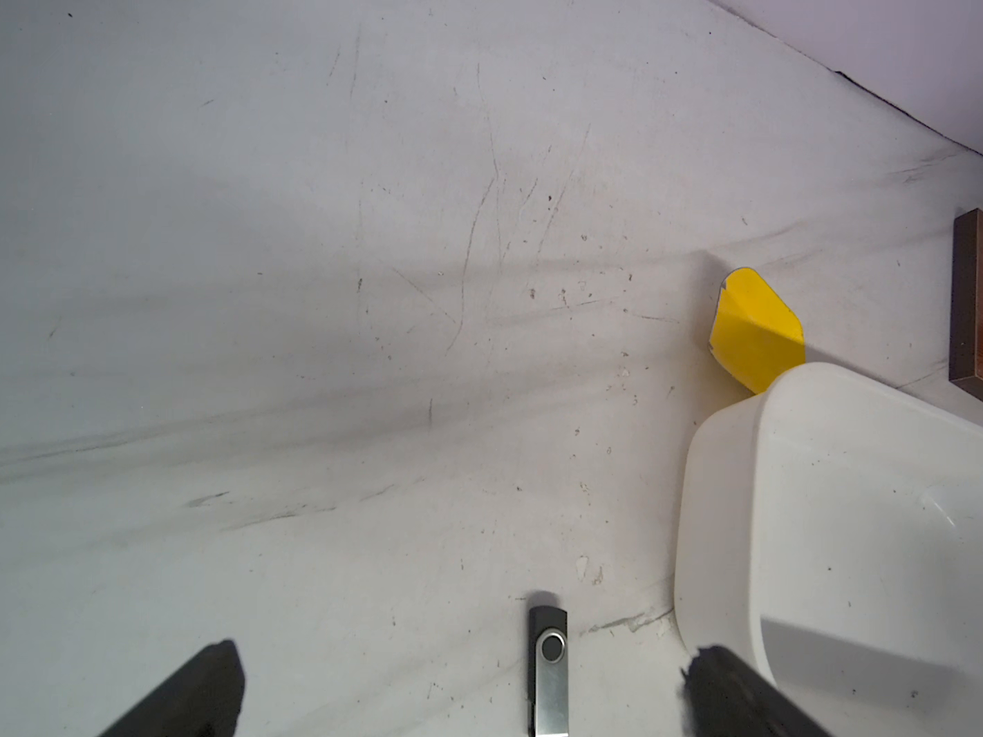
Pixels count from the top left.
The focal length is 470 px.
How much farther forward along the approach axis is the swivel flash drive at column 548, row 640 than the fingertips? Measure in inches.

3.5 in more.

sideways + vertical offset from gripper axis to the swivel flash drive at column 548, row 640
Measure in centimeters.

Go 3.6 cm right and 10.5 cm down.

